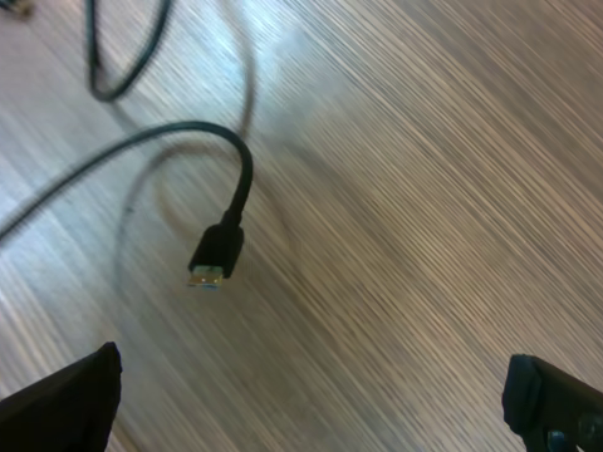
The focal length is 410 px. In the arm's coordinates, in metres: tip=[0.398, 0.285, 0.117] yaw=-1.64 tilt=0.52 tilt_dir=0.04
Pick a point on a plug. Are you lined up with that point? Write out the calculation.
Plug: pixel (212, 263)
Where the gripper would land: (333, 310)
Offset right in the picture ≈ -0.068 m
Offset up in the picture ≈ 0.024 m
Picture right, in the arm's axes = (cos(yaw), sin(yaw)) = (cos(-1.64), sin(-1.64)) = (-0.069, -0.998)
Picture up, in the arm's axes = (-sin(yaw), cos(yaw)) = (0.998, -0.069)
Move = offset right * picture right + offset up * picture up = -0.068 * (-0.069, -0.998) + 0.024 * (0.998, -0.069) = (0.029, 0.066) m
Goal = tip + move = (0.398, 0.285) + (0.029, 0.066) = (0.427, 0.351) m
Length of the move = sqrt(0.029^2 + 0.066^2) = 0.072 m
Lined up (within 0.02 m)? 0.072 >= 0.02, so no
